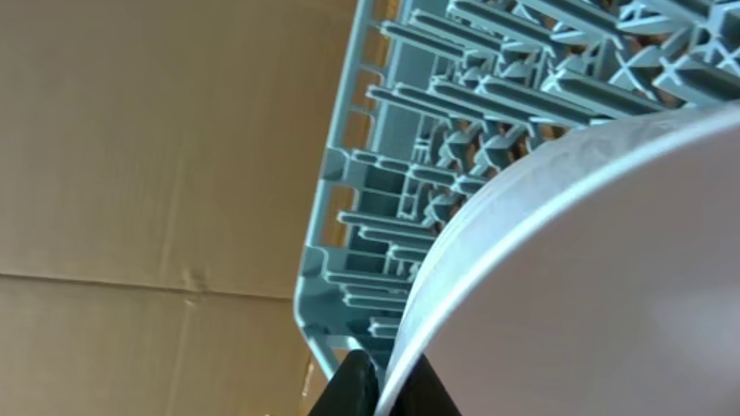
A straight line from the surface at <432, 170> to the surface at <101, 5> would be 40.6 cm long.
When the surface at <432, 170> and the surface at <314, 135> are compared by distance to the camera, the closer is the surface at <432, 170>.
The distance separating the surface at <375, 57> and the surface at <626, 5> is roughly 22.7 cm.
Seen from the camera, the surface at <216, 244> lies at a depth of 60.7 cm.
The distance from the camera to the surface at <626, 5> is 26.3 cm.
